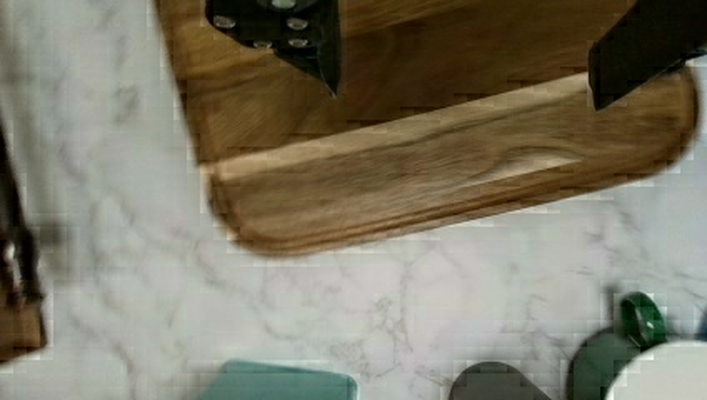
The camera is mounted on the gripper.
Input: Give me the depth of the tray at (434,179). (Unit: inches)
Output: 15.8 inches, roughly.
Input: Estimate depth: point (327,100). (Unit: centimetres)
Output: About 40.1 centimetres from the camera.
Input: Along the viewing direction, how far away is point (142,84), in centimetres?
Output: Approximately 42.3 centimetres.
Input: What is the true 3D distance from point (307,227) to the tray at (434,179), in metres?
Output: 0.106 metres
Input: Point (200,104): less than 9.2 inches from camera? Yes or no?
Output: no
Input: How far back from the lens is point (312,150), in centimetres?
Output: 40.2 centimetres from the camera.
